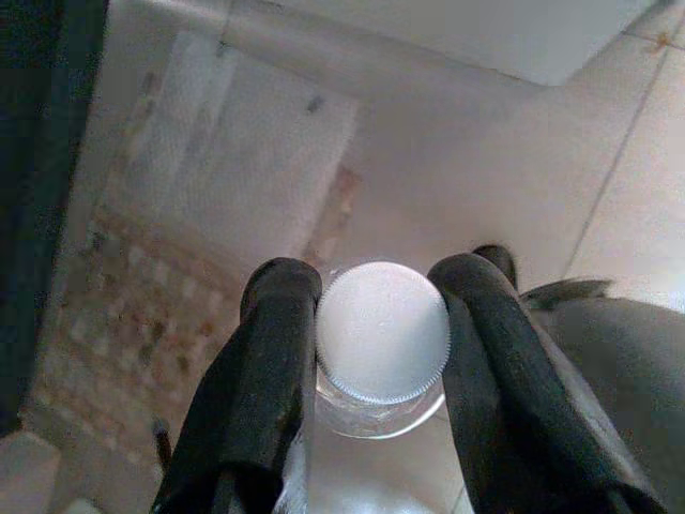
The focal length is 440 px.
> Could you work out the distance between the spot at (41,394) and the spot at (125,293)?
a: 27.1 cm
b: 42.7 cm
a: 27.1 cm
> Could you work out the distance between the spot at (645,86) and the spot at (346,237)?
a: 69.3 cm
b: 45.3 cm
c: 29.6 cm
b: 45.3 cm
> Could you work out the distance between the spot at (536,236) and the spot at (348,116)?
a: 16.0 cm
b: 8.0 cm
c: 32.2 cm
c: 32.2 cm
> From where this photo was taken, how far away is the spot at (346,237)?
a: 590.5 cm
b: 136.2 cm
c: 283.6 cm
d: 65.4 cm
d: 65.4 cm
